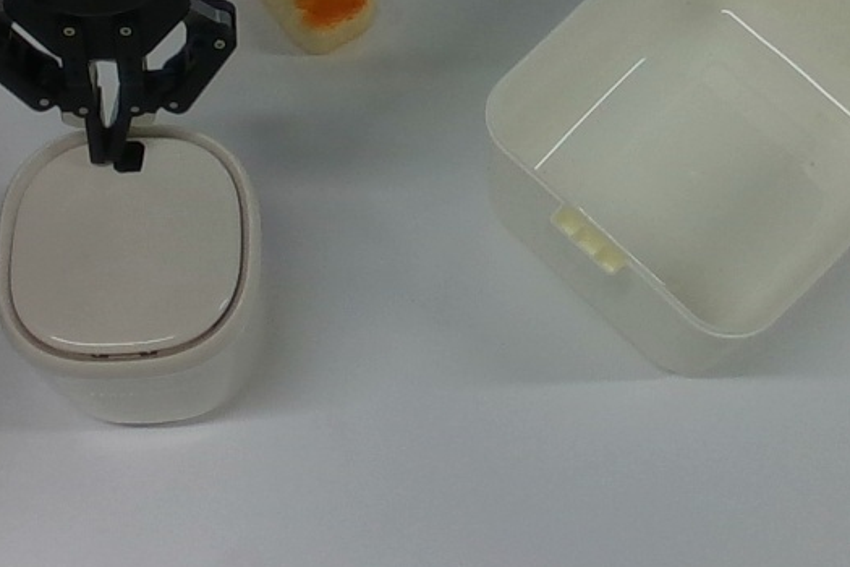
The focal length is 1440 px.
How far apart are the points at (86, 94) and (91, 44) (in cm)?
3.4
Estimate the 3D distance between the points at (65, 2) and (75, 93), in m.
0.09
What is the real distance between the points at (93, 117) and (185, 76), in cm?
5.5
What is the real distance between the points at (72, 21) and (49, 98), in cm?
5.7
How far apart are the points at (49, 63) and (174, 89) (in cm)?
6.4
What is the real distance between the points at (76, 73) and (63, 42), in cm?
2.3
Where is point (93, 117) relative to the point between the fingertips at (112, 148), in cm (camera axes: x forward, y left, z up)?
-3.4, 0.3, 1.7
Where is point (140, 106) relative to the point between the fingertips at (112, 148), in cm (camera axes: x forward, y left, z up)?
-4.0, -2.2, 2.3
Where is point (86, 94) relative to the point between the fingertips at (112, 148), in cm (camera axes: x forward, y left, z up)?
-4.8, 0.3, 2.8
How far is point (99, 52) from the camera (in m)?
0.69
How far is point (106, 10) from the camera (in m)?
0.63
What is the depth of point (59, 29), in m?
0.66
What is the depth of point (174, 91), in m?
0.71
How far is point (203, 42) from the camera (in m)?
0.69
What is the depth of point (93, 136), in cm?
72.8
